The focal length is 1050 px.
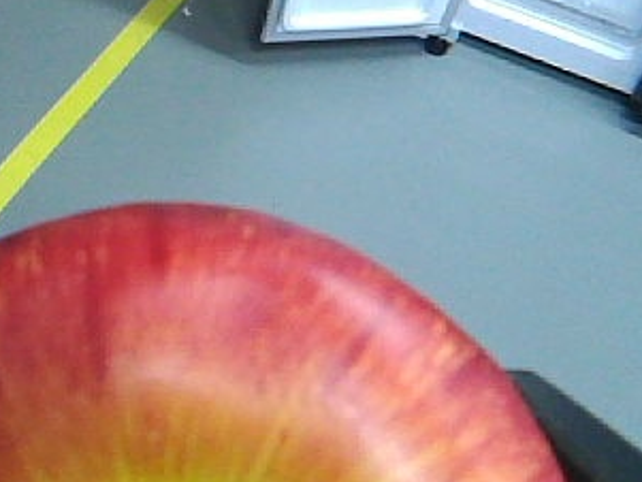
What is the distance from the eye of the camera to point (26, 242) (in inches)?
3.83

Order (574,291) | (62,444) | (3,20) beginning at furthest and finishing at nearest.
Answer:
(3,20)
(574,291)
(62,444)

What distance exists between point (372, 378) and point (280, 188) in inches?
65.94

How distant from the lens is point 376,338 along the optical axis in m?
0.094

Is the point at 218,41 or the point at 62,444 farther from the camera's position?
the point at 218,41

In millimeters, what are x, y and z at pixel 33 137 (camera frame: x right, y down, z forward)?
(-483, -173, 1719)

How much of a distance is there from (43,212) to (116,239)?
158.6 centimetres

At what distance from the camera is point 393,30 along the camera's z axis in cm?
200.5

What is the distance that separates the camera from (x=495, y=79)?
2075 millimetres

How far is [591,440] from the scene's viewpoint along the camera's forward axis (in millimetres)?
108

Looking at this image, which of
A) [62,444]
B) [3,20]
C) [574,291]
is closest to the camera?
[62,444]

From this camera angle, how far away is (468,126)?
196.5 centimetres

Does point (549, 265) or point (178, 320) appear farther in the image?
point (549, 265)

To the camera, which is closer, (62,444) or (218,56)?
(62,444)

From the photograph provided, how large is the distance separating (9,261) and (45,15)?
1948 millimetres

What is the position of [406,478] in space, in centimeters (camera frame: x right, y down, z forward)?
(0.7, 2.0, 9.0)

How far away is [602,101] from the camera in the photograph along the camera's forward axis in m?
2.097

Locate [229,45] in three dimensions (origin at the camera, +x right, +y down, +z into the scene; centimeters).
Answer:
(-17.3, -37.1, 198.0)

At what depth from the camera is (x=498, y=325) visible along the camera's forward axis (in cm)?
167.7

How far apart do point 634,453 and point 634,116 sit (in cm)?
206.7

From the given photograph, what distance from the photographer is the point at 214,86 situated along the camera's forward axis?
189.6 cm

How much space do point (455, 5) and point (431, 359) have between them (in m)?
1.975

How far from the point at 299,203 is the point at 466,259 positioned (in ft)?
0.920
